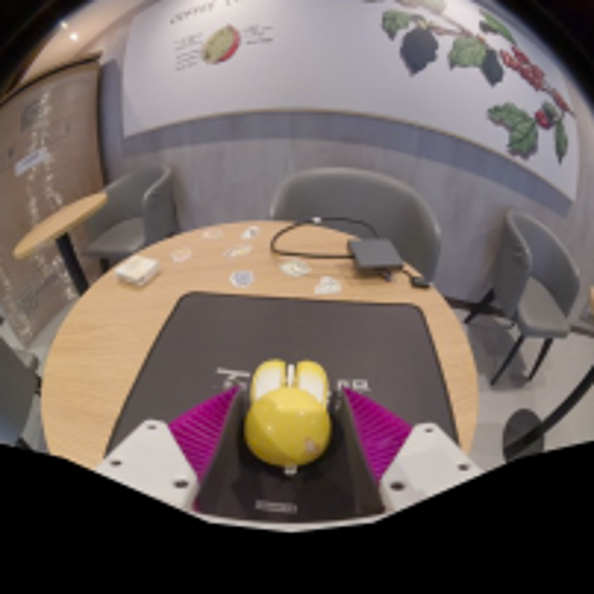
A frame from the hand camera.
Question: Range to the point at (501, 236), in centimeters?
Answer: Its depth is about 110.8 centimeters.

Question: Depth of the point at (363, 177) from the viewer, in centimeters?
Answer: Around 99.2 centimeters.

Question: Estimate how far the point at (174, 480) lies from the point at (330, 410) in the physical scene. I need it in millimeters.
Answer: Somewhere around 159 millimeters.

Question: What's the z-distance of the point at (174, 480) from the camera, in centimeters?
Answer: Looks like 6.1 centimeters.

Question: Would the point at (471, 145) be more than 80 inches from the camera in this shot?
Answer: no

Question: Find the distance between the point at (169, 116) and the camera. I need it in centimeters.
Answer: Estimated at 109.0 centimeters.

